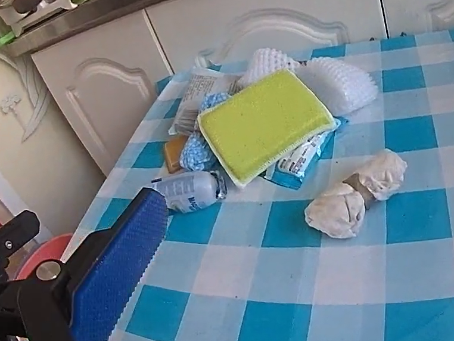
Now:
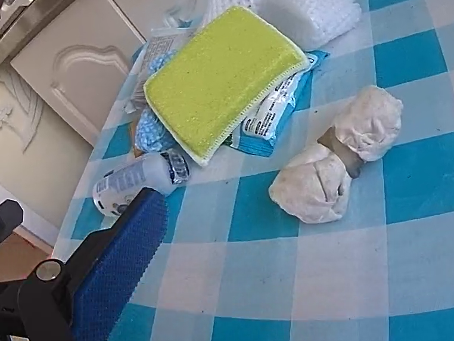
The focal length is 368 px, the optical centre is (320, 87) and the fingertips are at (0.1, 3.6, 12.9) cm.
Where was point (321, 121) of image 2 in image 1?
[342, 169]
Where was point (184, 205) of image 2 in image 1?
[220, 217]
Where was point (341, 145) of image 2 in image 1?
[362, 186]
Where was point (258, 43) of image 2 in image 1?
[300, 103]
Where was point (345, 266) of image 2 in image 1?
[355, 269]
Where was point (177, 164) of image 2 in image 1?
[221, 183]
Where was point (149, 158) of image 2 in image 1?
[198, 175]
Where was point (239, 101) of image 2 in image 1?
[281, 144]
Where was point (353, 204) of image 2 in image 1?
[363, 228]
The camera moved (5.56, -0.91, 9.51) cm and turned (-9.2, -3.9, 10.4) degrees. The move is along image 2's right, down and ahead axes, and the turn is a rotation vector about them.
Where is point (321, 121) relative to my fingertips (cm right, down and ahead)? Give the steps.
Same point in image 1: (342, 169)
Lens distortion: small
Corrected for the turn = (342, 169) rotated by (9.2, 3.9, -10.4) degrees = (375, 102)
Parallax in x = 375 − 321 = 54 px
Pixels from centre = 375 − 320 = 55 px
Depth = (focal length × move right − pixels from centre × move ahead) ÷ parallax = (368 × 5.56 − 55 × 9.51) ÷ 54 = (2046.08 − 523.05) ÷ 54 = 1523.03 ÷ 54 = 28.2 cm
Right of the camera = (x − centre x) × depth ÷ focal length = (321 − 320) × 28.2 ÷ 368 = 0.1 cm
Down from the camera = (y − centre y) × depth ÷ focal length = (121 − 87) × 28.2 ÷ 368 = 2.6 cm
Offset = (right, down, depth) − fingertips = (0.1, 2.6, 28.2) − (0.1, 3.6, 12.9) = (0.0, -1.0, 15.3) cm
Between the fingers? no
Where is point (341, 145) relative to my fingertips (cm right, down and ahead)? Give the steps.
Same point in image 1: (362, 186)
Lens distortion: small
Corrected for the turn = (362, 186) rotated by (9.2, 3.9, -10.4) degrees = (398, 115)
Parallax in x = 398 − 341 = 57 px
Pixels from centre = 398 − 320 = 78 px
Depth = (focal length × move right − pixels from centre × move ahead) ÷ parallax = (368 × 5.56 − 78 × 9.51) ÷ 57 = (2046.08 − 741.78) ÷ 57 = 1304.3 ÷ 57 = 22.9 cm
Right of the camera = (x − centre x) × depth ÷ focal length = (341 − 320) × 22.9 ÷ 368 = 1.3 cm
Down from the camera = (y − centre y) × depth ÷ focal length = (145 − 87) × 22.9 ÷ 368 = 3.6 cm
Offset = (right, down, depth) − fingertips = (1.3, 3.6, 22.9) − (0.1, 3.6, 12.9) = (1.2, 0.0, 10.0) cm
Between the fingers? no
